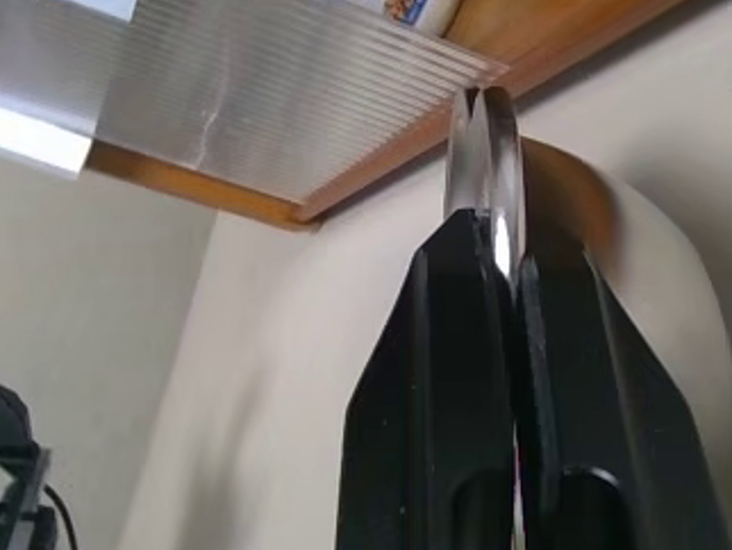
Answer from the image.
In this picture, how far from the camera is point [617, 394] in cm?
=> approx. 7.3 cm
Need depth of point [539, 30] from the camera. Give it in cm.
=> approx. 26.8 cm
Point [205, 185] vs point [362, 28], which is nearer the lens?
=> point [362, 28]
